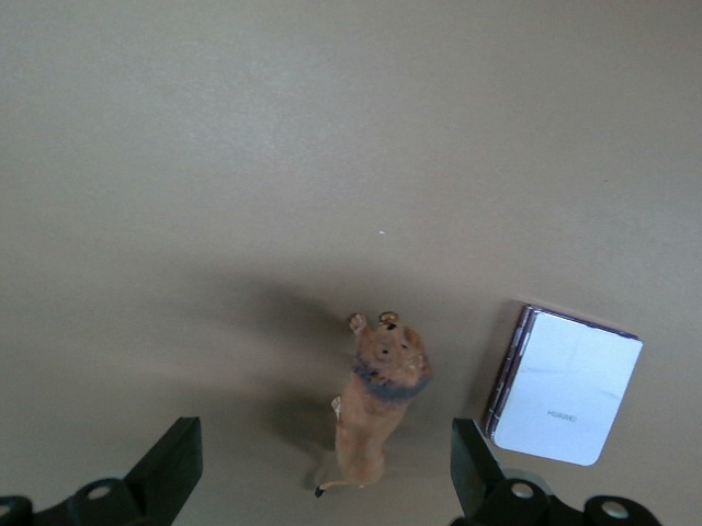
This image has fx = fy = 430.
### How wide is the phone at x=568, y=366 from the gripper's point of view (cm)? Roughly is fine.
It measures about 8 centimeters.

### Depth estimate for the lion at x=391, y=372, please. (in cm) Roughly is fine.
17 centimeters from the camera.

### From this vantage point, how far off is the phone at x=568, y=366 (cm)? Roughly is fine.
The phone at x=568, y=366 sits about 25 centimeters away.

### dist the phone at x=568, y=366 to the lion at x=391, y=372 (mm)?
approx 135 millimeters

